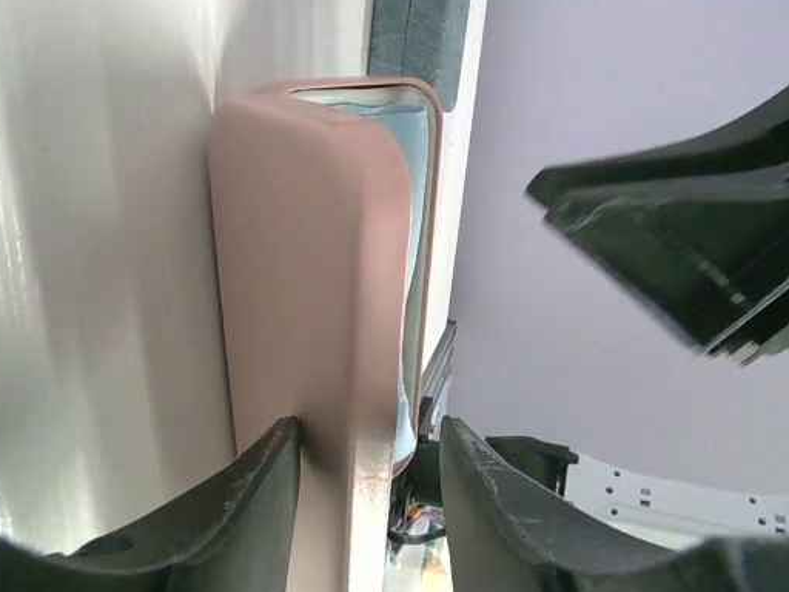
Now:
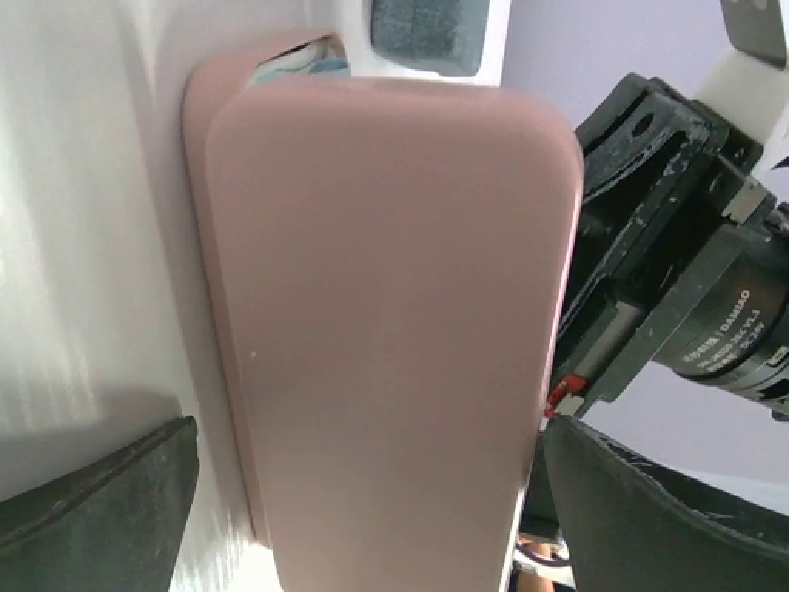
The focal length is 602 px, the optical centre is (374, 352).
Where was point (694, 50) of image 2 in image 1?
[642, 100]
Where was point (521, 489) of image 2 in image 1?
moved
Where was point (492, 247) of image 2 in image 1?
moved
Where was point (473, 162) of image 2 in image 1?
moved
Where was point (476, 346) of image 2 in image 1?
moved
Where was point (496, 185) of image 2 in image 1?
moved
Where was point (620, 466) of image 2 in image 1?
on the gripper
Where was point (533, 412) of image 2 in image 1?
moved
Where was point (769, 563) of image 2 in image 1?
on the gripper
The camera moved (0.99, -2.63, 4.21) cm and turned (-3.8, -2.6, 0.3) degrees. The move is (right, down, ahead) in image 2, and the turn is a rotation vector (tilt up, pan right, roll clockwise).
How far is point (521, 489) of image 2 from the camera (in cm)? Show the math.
In image 1: it moved, so can't triangulate
Depth by eye: about 13.6 cm
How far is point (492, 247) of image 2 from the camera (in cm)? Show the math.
In image 1: it moved, so can't triangulate
Depth by eye: about 10.6 cm
